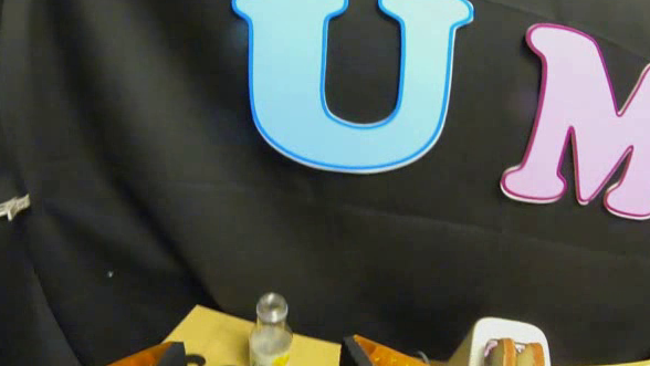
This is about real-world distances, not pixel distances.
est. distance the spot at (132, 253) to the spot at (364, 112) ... 52.8 cm
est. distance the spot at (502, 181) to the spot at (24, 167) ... 84.9 cm
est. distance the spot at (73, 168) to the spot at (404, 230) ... 59.9 cm
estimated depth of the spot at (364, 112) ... 47.7 cm
